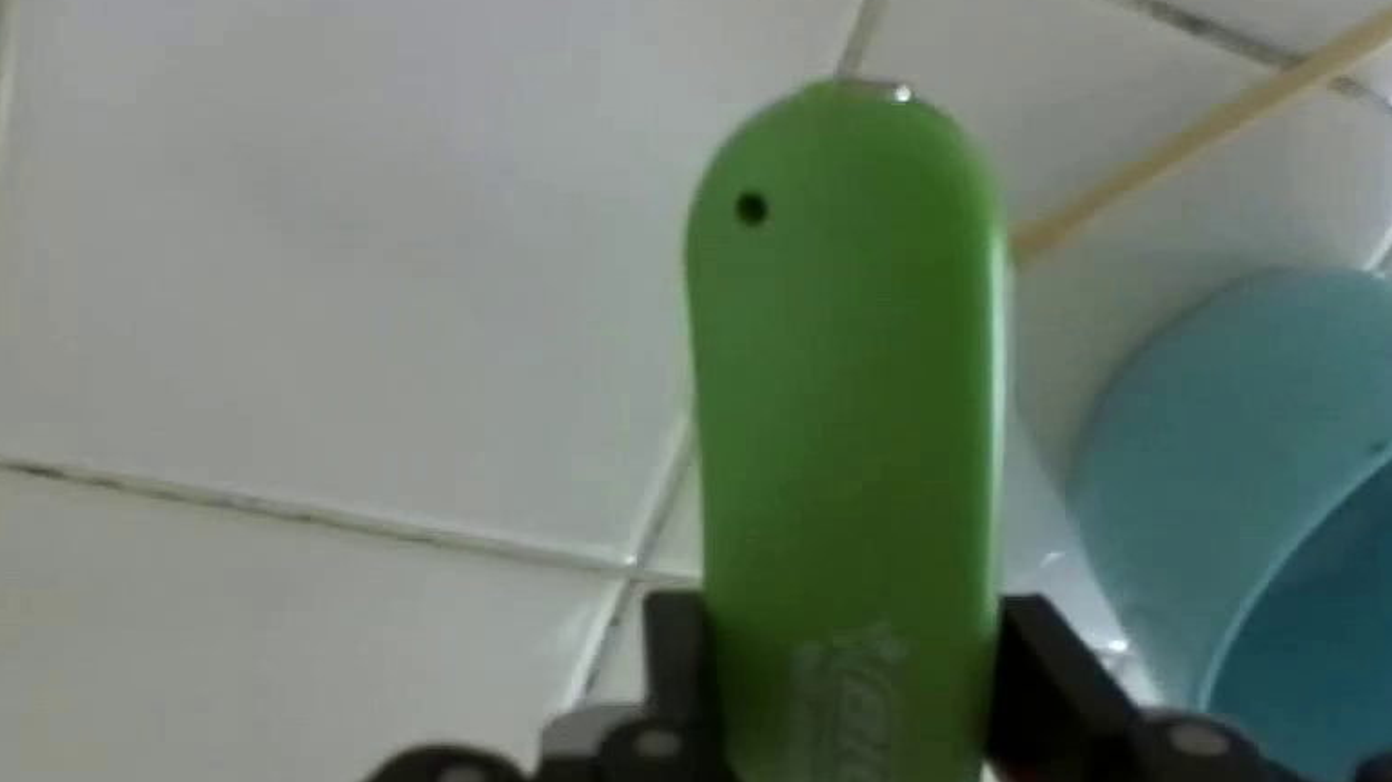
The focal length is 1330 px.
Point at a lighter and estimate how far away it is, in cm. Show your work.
Pixel: (846, 398)
Endpoints: (702, 522), (994, 531)
Size in pixels = √((994 − 702)² + (531 − 522)²) = 292 px
Real size ≈ 3.2 cm
Distance = focal length × real size / size in pixels = 1330 × 3.2 / 292 = 14.6 cm
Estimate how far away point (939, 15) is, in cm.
19.5
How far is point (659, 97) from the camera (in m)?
0.192
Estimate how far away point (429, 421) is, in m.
0.212
